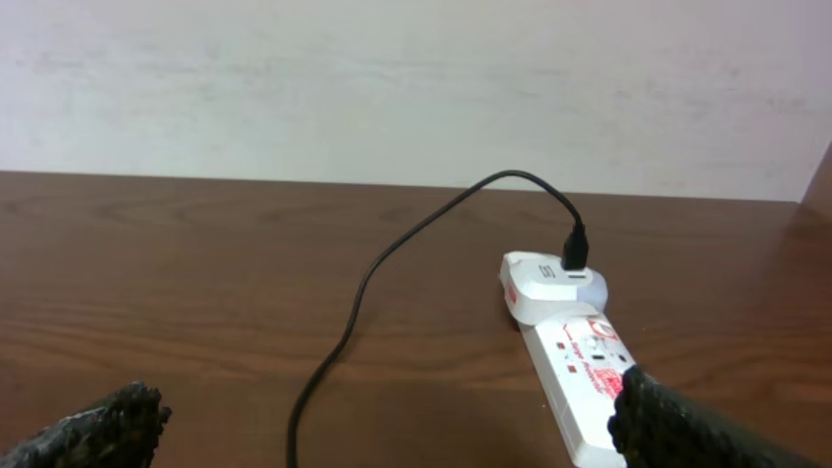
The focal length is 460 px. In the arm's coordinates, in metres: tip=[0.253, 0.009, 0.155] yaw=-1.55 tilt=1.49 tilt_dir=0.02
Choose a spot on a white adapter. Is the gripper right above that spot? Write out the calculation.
White adapter: pixel (556, 298)
Spot straight below the gripper: below the image
Offset right in the image ≈ 0.131 m
Offset up in the image ≈ 0.206 m
Image right, in the arm's axes = (cos(yaw), sin(yaw)) = (cos(-1.55), sin(-1.55)) = (0.021, -1.000)
Image up, in the arm's axes = (-sin(yaw), cos(yaw)) = (1.000, 0.021)
Move = offset right × image right + offset up × image up = 0.131 × (0.021, -1.000) + 0.206 × (1.000, 0.021) = (0.209, -0.127) m
New position = tip + move = (0.253, 0.009) + (0.209, -0.127) = (0.462, -0.118) m
Length of the move = √(0.209² + (-0.127)²) = 0.245 m
Lined up (within 0.02 m)? 0.245 ≥ 0.02, so no
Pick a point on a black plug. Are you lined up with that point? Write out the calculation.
Black plug: pixel (574, 254)
Spot straight below the gripper: below the image
Offset right in the image ≈ 0.148 m
Offset up in the image ≈ 0.228 m
Image right, in the arm's axes = (cos(yaw), sin(yaw)) = (cos(-1.55), sin(-1.55)) = (0.021, -1.000)
Image up, in the arm's axes = (-sin(yaw), cos(yaw)) = (1.000, 0.021)
Move = offset right × image right + offset up × image up = 0.148 × (0.021, -1.000) + 0.228 × (1.000, 0.021) = (0.231, -0.143) m
New position = tip + move = (0.253, 0.009) + (0.231, -0.143) = (0.484, -0.134) m
Length of the move = √(0.231² + (-0.143)²) = 0.272 m
Lined up (within 0.02 m)? 0.272 ≥ 0.02, so no
